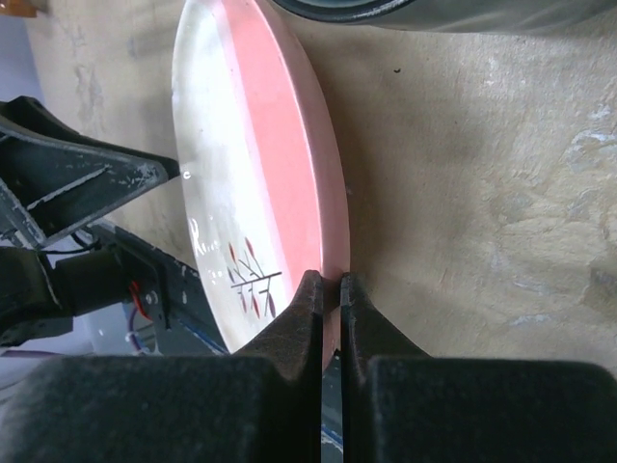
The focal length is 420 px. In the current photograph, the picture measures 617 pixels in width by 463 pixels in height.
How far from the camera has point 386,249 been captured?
196 mm

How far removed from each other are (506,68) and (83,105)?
47.7cm

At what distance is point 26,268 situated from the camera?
1.307 feet

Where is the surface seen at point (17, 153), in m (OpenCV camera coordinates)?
(-0.169, -0.045, 0.255)

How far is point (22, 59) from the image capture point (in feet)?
2.016

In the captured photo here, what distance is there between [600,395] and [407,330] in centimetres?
17.4

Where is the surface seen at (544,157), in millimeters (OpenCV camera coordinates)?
(78, -24, 133)

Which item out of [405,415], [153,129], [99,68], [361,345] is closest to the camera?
[405,415]

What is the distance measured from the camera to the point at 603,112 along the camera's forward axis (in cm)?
11.8

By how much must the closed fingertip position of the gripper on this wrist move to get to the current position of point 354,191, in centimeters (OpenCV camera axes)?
(1.4, -3.7, 5.4)

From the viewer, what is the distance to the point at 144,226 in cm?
43.7

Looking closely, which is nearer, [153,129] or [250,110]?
[250,110]

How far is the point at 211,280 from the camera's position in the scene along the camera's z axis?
29.4 centimetres

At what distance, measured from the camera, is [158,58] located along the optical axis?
1.057ft

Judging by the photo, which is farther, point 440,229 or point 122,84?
point 122,84

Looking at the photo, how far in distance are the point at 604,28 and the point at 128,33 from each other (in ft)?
1.132

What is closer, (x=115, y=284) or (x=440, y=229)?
(x=440, y=229)

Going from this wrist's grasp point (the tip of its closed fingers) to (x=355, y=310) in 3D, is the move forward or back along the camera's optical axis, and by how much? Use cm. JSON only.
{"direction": "back", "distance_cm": 4.6}

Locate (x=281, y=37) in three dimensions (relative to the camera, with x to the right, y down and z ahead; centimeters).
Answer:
(-1.0, -7.0, 15.2)

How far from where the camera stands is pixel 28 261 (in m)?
0.404

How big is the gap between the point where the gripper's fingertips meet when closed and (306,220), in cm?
4.0

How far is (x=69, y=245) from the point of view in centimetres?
54.1

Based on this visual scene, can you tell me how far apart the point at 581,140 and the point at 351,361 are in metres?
0.106

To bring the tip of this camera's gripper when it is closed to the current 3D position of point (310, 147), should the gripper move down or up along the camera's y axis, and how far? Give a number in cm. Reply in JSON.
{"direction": "up", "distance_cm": 4.6}

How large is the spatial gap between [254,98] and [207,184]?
82 mm

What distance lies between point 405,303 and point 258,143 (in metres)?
0.108

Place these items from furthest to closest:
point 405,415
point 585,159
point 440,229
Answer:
point 440,229, point 585,159, point 405,415
